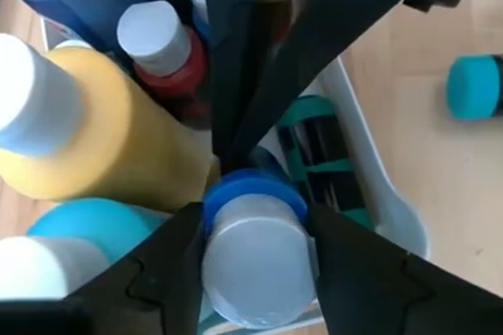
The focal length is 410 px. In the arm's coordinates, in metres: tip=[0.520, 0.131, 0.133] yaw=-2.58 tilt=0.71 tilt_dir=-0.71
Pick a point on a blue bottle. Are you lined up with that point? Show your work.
Blue bottle: at (254, 253)
Going straight down, the gripper lands at: (257, 224)
Error right in the image ≈ 0.003 m
Error up in the image ≈ -0.009 m
Image right, in the arm's axes = (cos(yaw), sin(yaw)) = (cos(-2.58), sin(-2.58)) = (-0.846, -0.533)
Image up, in the arm's axes = (-sin(yaw), cos(yaw)) = (0.533, -0.846)
Move = error right × image right + error up × image up = 0.003 × (-0.846, -0.533) + (-0.009) × (0.533, -0.846) = (-0.007, 0.006) m
Goal = tip + move = (0.520, 0.131) + (-0.007, 0.006) = (0.513, 0.137) m
Distance to move = √((-0.007)² + 0.006²) = 0.009 m
Lined up (within 0.02 m)? 0.009 < 0.02, so yes
